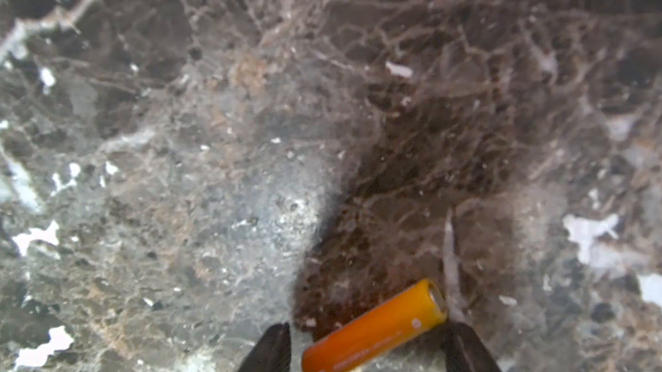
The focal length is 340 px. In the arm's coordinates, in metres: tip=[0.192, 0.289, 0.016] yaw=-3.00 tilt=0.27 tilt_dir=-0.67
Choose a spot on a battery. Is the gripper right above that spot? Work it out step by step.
Battery: pixel (412, 312)
Spot straight below the gripper: (362, 339)
Error right in the image ≈ 0.013 m
Error up in the image ≈ 0.012 m
Image right, in the arm's axes = (cos(yaw), sin(yaw)) = (cos(-3.00), sin(-3.00)) = (-0.990, -0.141)
Image up, in the arm's axes = (-sin(yaw), cos(yaw)) = (0.141, -0.990)
Move = error right × image right + error up × image up = 0.013 × (-0.990, -0.141) + 0.012 × (0.141, -0.990) = (-0.011, -0.014) m
Target = tip + move = (0.192, 0.289) + (-0.011, -0.014) = (0.181, 0.275) m
Distance to move = √((-0.011)² + (-0.014)²) = 0.018 m
Lined up (within 0.02 m)? 0.018 < 0.02, so yes
